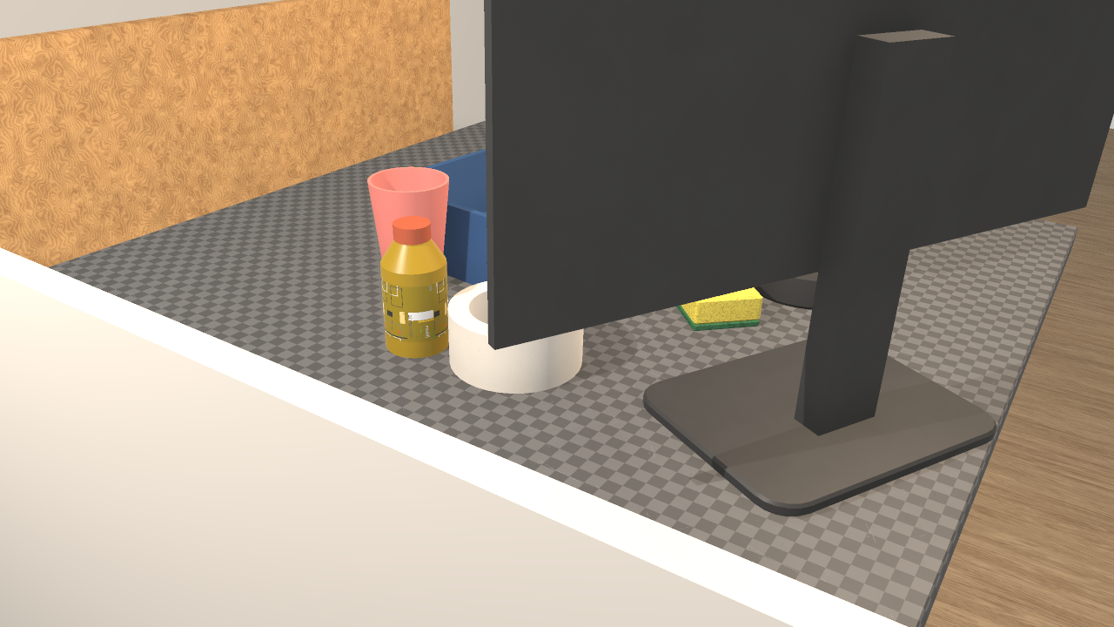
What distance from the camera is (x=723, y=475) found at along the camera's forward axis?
610 mm

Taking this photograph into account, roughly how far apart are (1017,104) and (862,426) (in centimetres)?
25.3

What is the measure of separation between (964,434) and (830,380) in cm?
11.3

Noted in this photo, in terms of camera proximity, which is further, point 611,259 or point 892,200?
point 892,200

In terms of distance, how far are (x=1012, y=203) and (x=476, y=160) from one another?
0.549m

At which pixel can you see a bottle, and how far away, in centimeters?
(414, 291), 72.2 centimeters

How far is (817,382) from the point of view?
633mm

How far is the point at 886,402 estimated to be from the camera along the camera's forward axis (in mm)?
685

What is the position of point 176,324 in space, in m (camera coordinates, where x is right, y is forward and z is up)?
(-0.188, 0.450, -0.005)

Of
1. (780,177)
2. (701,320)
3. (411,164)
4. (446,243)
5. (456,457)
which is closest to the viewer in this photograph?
(456,457)

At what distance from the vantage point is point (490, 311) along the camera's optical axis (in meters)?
0.499

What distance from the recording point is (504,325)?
0.502 meters

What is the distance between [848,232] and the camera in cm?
58.0

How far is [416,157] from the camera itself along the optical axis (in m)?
1.246

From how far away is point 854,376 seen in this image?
25.02 inches

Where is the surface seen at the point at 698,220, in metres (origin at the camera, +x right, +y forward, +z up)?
(0.084, 0.541, 0.055)

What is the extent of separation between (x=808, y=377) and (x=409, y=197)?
1.229 ft

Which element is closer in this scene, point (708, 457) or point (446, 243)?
point (708, 457)
